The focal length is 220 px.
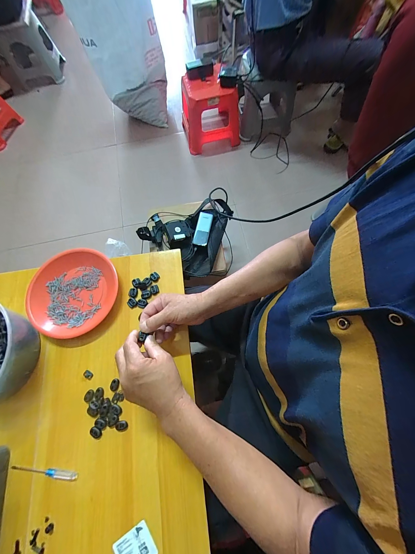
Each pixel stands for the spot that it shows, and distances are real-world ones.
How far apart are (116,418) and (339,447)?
0.374 metres

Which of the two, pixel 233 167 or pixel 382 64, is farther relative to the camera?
pixel 233 167

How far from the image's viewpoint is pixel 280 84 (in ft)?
3.635

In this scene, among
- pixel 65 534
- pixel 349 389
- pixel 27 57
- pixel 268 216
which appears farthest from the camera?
pixel 27 57

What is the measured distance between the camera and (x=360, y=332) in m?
0.193

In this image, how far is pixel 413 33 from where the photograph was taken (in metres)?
0.474

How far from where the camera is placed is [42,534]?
1.184ft

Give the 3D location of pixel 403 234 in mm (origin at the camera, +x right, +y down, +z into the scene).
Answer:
(167, -36, 186)

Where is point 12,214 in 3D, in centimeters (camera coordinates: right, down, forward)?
(-134.5, -42.9, 150.7)

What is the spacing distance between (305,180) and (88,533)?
1.551 m

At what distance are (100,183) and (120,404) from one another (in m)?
1.599

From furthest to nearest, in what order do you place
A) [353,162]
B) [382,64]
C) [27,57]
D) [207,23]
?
1. [207,23]
2. [27,57]
3. [353,162]
4. [382,64]

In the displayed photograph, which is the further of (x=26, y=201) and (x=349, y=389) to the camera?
(x=26, y=201)

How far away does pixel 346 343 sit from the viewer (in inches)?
8.11

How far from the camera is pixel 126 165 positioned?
1.498m

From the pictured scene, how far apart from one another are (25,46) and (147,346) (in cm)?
220.7

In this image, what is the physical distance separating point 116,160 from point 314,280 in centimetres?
162.3

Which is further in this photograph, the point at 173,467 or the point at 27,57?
the point at 27,57

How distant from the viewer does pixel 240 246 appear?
1.065 meters

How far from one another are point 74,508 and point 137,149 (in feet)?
5.374

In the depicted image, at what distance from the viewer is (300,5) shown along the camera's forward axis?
36.05 inches

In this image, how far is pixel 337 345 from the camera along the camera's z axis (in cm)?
21.5

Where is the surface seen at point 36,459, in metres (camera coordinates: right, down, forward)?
(-0.311, 0.332, 0.396)
